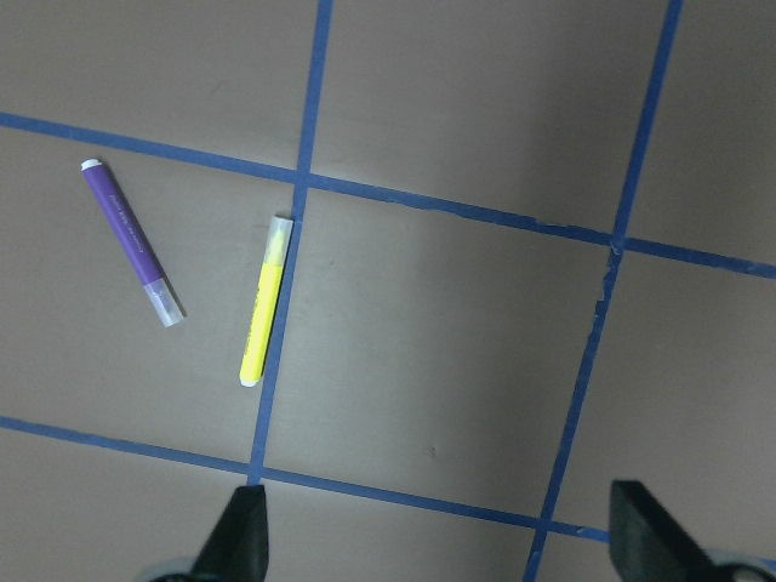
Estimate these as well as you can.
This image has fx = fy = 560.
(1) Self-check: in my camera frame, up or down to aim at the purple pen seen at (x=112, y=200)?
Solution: Up.
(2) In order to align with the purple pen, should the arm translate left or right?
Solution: Left.
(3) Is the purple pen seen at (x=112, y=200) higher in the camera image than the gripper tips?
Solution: Yes.
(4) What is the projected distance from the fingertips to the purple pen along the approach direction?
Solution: 0.259 m.
